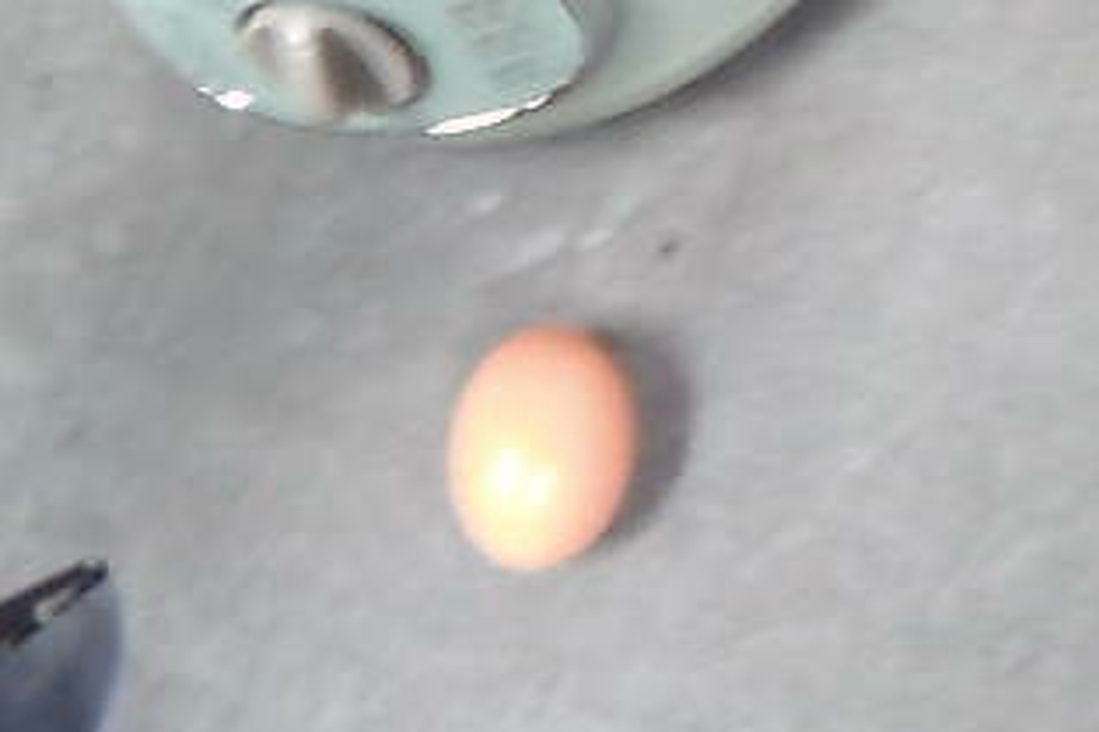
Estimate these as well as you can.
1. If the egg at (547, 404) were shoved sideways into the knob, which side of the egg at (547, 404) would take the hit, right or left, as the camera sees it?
left
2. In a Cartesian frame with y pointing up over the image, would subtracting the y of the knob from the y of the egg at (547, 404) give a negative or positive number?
negative
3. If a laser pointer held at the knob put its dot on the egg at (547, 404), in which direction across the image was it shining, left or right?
right
